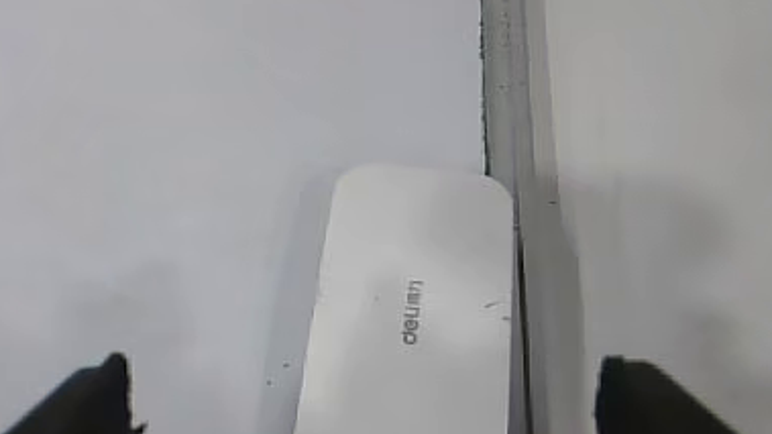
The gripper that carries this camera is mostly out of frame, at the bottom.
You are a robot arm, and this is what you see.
What is the projected distance from the fingertips to the white rounded plastic eraser along the approach direction? Roughly is fine. 0.15 m ahead.
Identify whether the white rounded plastic eraser is left or right of the gripper in the image. Going by the photo, right.
What is the forward (approach-axis) distance from the jaw tips to the large white dry-erase blackboard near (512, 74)? Roughly is fine. Still 0.31 m.
How far do I shift left or right to line up with the large white dry-erase blackboard? Roughly is fine. Around 0.07 m right.
